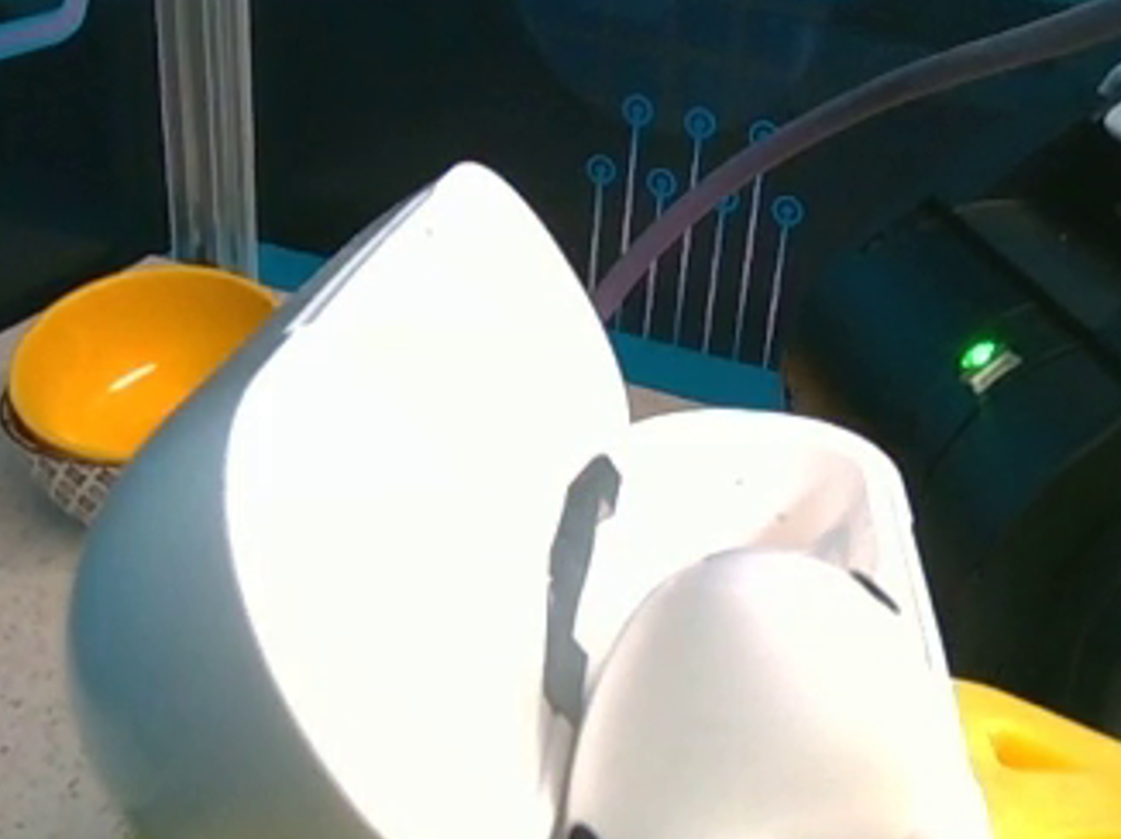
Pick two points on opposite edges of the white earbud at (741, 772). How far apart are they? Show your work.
Physical span ≈ 1.7 cm
Edges: (572, 764), (929, 782)
Span in pixels = √((929 - 572)² + (782 - 764)²) = 357 px
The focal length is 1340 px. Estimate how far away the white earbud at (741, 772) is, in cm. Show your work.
Distance = focal length × physical span / span in pixels = 1340 × 1.7 / 357 = 6.4 cm
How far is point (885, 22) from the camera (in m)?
0.676
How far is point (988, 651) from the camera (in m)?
0.157
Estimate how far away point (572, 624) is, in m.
0.072
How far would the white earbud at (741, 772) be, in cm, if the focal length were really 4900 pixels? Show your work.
Distance = focal length × physical span / span in pixels = 4900 × 1.7 / 357 = 23.3 cm
